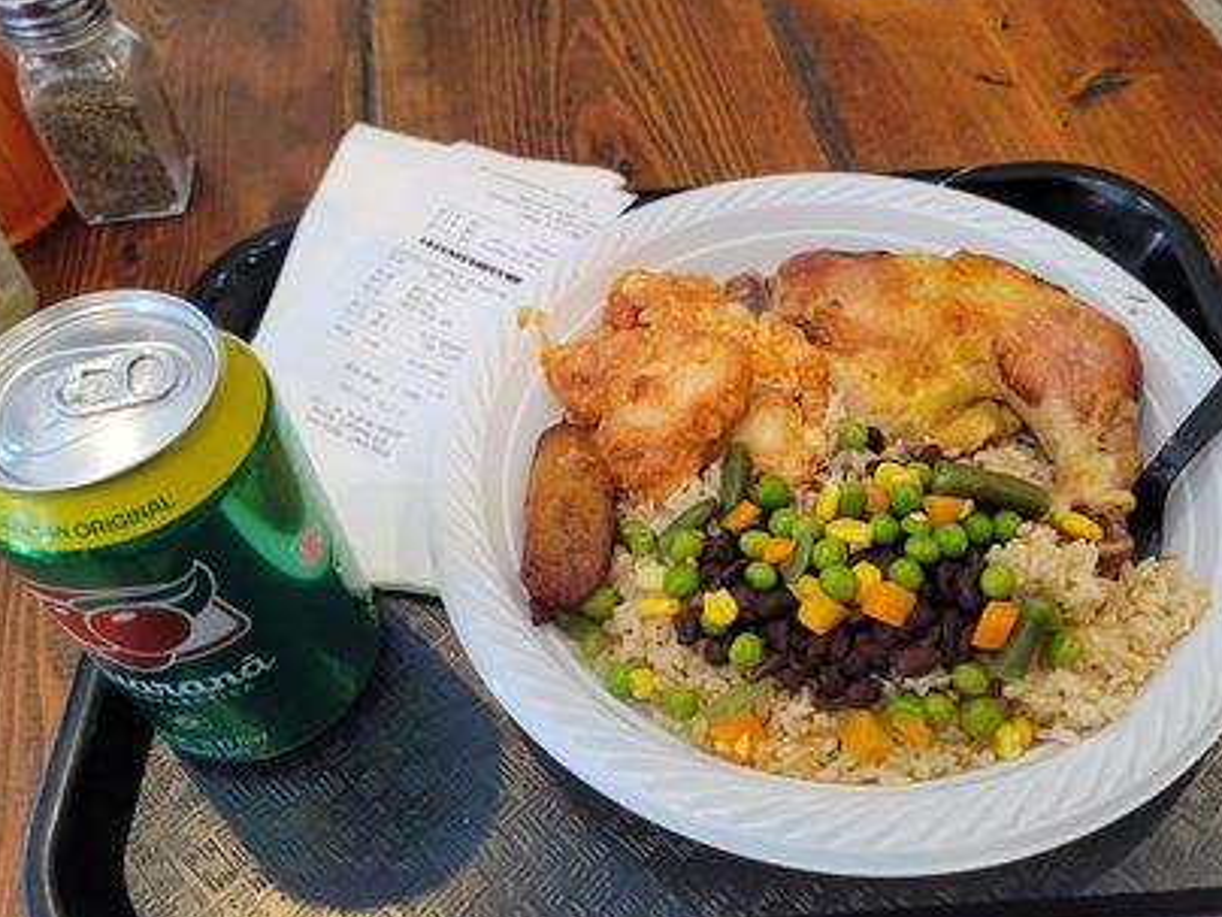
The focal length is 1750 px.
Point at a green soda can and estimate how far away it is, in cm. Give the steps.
Pixel: (167, 522)
Opposite edges: (22, 322), (319, 727)
Apparent size = sqrt((319 - 22)**2 + (727 - 322)**2) = 502 px
Real size ~ 11.3 cm
Distance = focal length * real size / apparent size = 1750 * 11.3 / 502 = 39.4 cm
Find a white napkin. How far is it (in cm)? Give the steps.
Pixel: (406, 313)
Opposite edges: (340, 525), (473, 149)
Apparent size = sqrt((473 - 340)**2 + (525 - 149)**2) = 399 px
Real size ~ 13.0 cm
Distance = focal length * real size / apparent size = 1750 * 13.0 / 399 = 57.0 cm
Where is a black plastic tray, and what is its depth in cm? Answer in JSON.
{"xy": [666, 903], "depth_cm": 42.7}
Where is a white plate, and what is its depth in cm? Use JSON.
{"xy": [845, 812], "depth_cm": 41.1}
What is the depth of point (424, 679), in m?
0.47
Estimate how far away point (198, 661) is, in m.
0.41
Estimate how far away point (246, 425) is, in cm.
39.4
